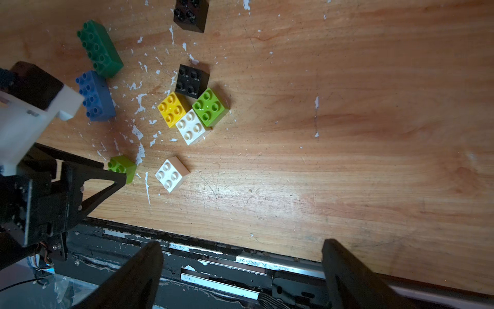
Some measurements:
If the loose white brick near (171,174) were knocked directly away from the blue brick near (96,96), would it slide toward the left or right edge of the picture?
right
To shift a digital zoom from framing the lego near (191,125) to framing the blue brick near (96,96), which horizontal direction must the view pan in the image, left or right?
left
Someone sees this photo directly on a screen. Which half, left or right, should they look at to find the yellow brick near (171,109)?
left
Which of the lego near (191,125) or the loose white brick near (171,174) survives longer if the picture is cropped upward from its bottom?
the lego
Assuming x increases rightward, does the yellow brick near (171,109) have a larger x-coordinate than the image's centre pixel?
no
